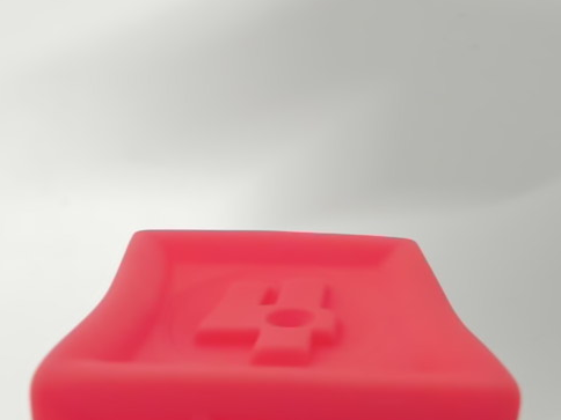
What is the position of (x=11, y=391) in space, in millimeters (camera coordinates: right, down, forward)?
(-110, 75, 240)

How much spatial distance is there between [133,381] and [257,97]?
0.153 meters

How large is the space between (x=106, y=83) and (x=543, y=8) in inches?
5.93

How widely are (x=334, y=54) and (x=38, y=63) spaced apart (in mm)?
102

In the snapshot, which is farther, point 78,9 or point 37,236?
point 37,236

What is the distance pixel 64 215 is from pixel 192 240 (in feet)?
0.430

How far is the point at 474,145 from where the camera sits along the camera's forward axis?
212 mm

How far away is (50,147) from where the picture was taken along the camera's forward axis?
0.215 m

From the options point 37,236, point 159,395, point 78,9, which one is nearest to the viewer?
point 159,395

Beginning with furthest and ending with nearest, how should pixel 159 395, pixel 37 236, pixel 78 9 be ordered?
pixel 37 236 > pixel 78 9 > pixel 159 395

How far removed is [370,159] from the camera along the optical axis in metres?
0.214

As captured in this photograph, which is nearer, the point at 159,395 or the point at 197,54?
the point at 159,395

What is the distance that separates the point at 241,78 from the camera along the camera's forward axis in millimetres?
207

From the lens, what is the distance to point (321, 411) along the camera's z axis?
0.069 metres

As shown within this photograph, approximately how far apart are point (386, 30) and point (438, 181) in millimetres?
56

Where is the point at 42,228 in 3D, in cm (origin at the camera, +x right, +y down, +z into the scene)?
(-9.0, 0.7, 22.2)

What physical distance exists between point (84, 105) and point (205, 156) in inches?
1.81

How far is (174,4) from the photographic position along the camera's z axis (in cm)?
20.2

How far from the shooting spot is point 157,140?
0.213 metres

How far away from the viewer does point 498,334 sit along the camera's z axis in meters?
0.230

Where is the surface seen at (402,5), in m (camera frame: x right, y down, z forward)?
(0.041, -0.069, 0.200)

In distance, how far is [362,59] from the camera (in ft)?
0.673

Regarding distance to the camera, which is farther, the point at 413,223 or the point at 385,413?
the point at 413,223
